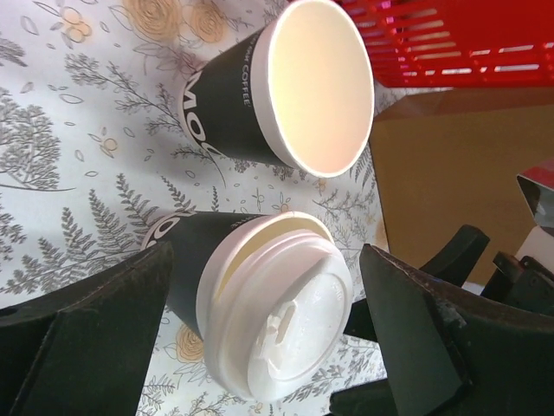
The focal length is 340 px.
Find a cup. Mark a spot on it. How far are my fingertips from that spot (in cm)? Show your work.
Where the fingertips would meet: at (267, 252), depth ~ 14.9 cm
Cup: at (258, 95), depth ~ 15.9 cm
Ahead = object depth - fingertip depth = 15.9 - 14.9 = 1.0 cm
Right of the fingertips ~ -0.4 cm
Down from the fingertips ~ -7.2 cm
Distance = sqrt(ahead**2 + right**2 + down**2) = sqrt(1.0**2 + (-0.4)**2 + (-7.2)**2) = 7.3 cm
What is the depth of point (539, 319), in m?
0.071
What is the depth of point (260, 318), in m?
0.142
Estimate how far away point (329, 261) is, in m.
0.159
